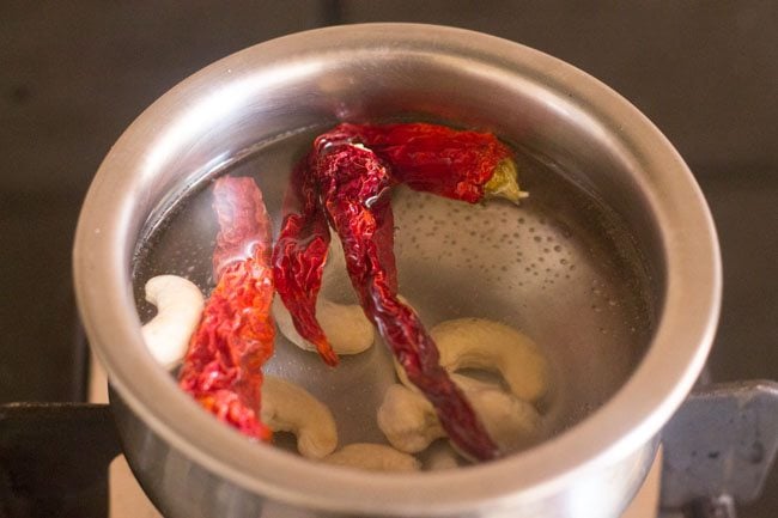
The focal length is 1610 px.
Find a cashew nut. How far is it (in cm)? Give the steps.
Location: (485, 402)
Edge pixels: (378, 416), (540, 418)
Size in the image = sqrt((540 - 378)^2 + (418 - 416)^2) = 162 px
Physical size ≈ 3.2 cm
Depth = focal length * physical size / size in the image = 1610 * 3.2 / 162 = 31.8 cm
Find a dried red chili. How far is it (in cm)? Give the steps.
Location: (370, 238)
Edge pixels: (370, 126), (461, 449)
Size in the image = sqrt((461 - 370)^2 + (449 - 126)^2) = 336 px
Physical size ≈ 7.2 cm
Depth = focal length * physical size / size in the image = 1610 * 7.2 / 336 = 34.5 cm
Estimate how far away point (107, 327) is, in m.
0.284
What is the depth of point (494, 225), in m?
0.353
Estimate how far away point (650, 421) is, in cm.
27.8
